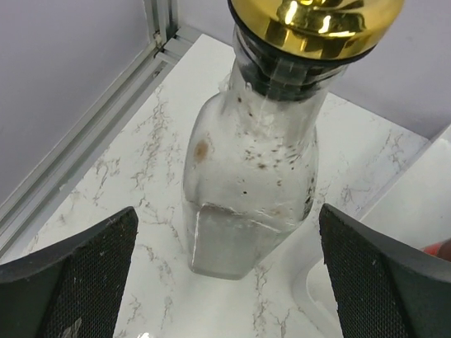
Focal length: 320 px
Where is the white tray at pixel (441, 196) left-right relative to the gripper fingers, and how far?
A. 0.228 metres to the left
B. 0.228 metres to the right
B
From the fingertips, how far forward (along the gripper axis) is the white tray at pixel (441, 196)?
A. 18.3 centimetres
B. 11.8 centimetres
B
